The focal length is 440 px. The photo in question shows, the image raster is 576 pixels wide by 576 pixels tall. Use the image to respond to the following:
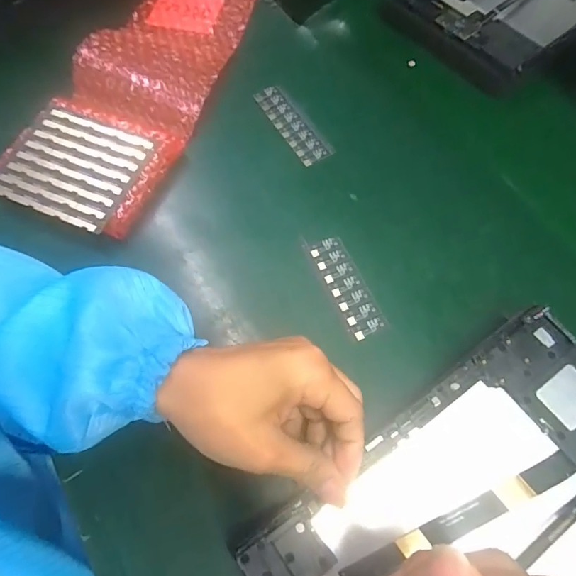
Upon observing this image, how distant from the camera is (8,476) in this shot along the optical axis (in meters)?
0.284

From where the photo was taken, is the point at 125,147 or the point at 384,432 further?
the point at 125,147

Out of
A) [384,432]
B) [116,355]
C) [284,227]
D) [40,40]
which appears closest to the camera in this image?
[116,355]

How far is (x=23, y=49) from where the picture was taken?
1.423ft

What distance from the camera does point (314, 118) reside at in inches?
15.56

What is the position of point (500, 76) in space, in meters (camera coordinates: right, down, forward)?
(0.185, -0.185, 0.392)

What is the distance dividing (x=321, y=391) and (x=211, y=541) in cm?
12.3

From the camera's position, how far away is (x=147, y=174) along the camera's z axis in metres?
0.347

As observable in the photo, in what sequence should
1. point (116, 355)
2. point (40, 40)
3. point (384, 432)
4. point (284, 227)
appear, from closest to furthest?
1. point (116, 355)
2. point (384, 432)
3. point (284, 227)
4. point (40, 40)

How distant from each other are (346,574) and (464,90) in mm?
385

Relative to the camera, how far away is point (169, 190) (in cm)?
36.7

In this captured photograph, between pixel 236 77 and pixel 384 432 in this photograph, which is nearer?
pixel 384 432

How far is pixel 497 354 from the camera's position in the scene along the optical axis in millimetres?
278

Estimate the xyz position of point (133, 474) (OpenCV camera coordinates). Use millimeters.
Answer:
(-99, 118, 278)

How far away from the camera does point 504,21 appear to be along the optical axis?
40.9cm

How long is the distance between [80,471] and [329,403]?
0.554ft

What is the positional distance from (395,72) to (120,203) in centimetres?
27.6

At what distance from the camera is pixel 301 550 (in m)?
0.235

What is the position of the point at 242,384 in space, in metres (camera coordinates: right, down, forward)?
(-0.023, 0.048, 0.221)

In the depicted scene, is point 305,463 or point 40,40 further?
point 40,40

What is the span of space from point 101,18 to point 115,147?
0.612 ft

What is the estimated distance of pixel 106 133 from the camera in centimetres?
36.6

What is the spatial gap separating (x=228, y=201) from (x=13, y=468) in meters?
0.244
